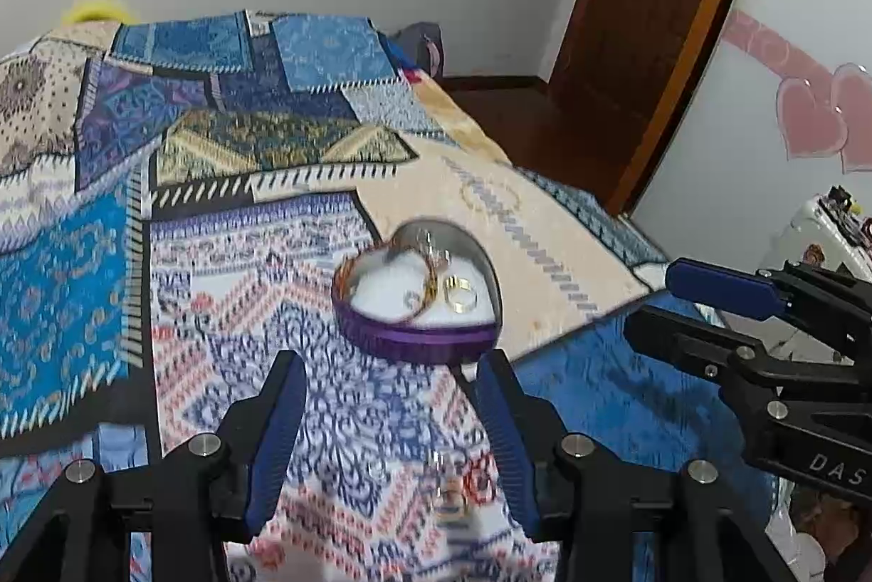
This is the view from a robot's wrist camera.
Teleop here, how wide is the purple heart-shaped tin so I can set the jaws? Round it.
approx. 10 cm
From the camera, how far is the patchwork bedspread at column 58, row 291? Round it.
approx. 26 cm
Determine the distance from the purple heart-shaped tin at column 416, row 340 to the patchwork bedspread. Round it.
approx. 26 cm
